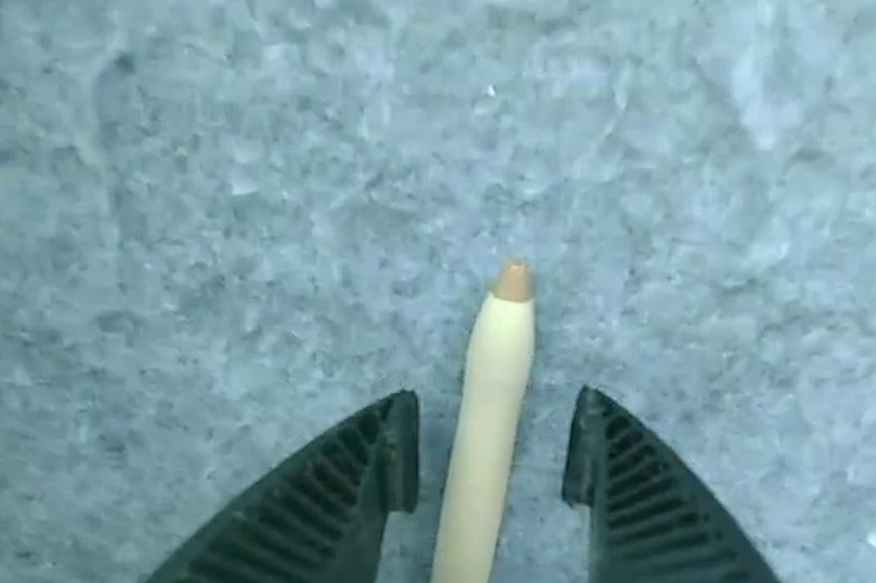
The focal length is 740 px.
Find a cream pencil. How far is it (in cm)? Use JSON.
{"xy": [485, 406], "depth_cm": 12.6}
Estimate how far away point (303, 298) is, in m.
0.13
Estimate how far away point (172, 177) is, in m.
0.12
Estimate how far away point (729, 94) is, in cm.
11.4
